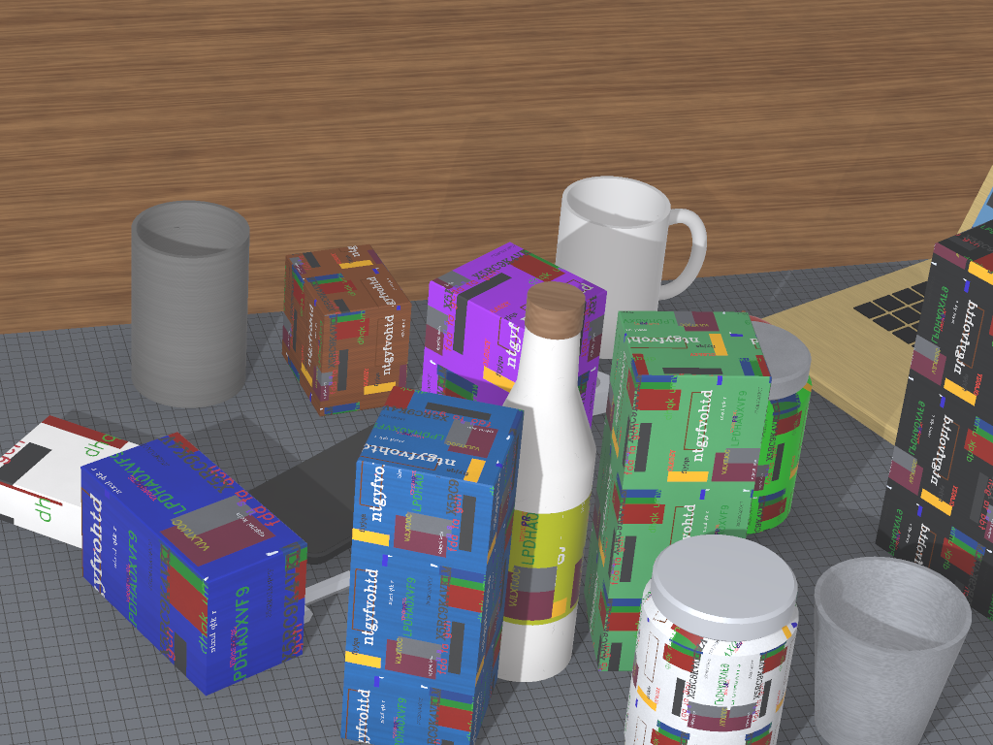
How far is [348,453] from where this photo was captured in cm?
152.5

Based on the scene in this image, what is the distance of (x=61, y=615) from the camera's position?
1383mm

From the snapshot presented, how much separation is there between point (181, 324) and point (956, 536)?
1.609 ft

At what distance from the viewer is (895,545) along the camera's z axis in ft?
4.881

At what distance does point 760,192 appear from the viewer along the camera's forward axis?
3491 millimetres

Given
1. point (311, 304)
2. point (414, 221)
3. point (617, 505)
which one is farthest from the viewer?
point (414, 221)

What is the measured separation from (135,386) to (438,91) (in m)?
2.148

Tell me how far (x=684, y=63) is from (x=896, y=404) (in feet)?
7.462

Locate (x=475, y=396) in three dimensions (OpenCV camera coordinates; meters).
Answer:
(-0.012, 0.013, 1.372)

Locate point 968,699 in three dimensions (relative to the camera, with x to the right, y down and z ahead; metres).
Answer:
(0.264, 0.183, 1.383)

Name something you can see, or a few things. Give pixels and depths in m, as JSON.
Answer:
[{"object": "box", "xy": [670, 456], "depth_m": 1.302}, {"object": "cup", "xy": [877, 677], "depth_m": 1.291}]

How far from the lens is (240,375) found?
158.3 cm

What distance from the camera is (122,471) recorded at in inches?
53.92

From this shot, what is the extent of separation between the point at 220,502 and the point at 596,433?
0.316 meters

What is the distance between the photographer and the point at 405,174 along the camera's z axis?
345.4 cm

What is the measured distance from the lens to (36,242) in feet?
10.543

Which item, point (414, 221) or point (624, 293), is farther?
point (414, 221)

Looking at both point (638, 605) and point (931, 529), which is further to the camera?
point (931, 529)
